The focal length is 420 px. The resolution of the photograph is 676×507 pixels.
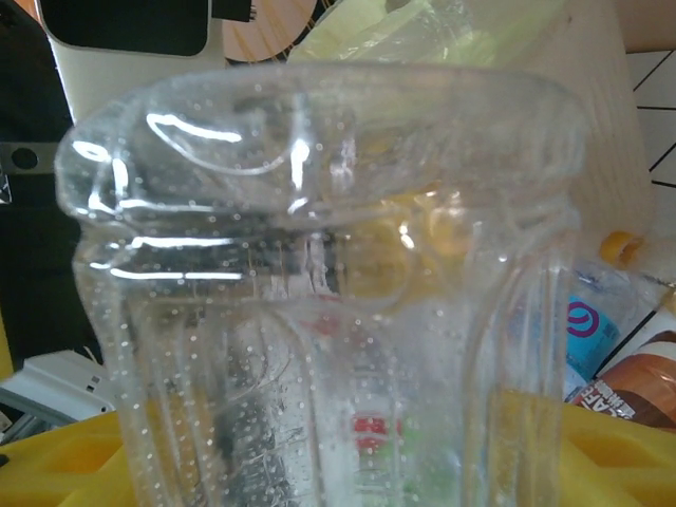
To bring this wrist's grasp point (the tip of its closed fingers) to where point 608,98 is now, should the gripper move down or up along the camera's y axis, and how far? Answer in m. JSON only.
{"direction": "up", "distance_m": 0.149}

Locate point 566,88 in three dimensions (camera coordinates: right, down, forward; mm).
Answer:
(150, -111, 271)

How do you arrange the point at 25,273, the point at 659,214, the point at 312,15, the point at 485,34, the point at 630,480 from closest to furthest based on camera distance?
the point at 630,480
the point at 25,273
the point at 485,34
the point at 659,214
the point at 312,15

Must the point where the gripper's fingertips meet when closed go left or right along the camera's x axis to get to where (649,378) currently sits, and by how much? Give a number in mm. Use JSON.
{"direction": "right", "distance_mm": 194}

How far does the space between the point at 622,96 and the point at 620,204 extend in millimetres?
90

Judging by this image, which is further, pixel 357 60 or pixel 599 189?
pixel 599 189

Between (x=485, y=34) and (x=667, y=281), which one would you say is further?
(x=667, y=281)

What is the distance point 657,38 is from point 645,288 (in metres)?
0.391

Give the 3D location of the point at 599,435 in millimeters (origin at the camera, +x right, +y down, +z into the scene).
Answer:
(44, 30, 69)

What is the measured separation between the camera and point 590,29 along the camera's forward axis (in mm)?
263

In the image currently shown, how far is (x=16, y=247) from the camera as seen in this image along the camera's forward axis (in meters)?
0.121

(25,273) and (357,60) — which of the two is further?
(357,60)

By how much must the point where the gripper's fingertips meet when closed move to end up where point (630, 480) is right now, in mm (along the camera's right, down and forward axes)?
(38, -4, -37)

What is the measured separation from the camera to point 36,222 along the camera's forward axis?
0.123m

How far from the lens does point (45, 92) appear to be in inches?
6.57

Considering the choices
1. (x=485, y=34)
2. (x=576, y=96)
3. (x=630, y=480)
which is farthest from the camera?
(x=576, y=96)

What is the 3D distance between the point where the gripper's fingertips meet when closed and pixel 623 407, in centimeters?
25.2

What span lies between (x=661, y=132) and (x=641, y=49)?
182 mm

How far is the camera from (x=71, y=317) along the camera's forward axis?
5.17 inches

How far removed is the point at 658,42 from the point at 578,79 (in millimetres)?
386

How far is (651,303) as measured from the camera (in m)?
0.333

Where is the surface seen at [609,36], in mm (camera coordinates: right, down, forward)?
(185, -151, 281)

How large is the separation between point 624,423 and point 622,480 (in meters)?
0.018

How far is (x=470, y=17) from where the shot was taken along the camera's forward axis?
0.733 feet

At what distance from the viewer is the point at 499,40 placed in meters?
0.231

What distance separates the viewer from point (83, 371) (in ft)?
1.517

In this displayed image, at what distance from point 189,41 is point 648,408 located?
0.309 metres
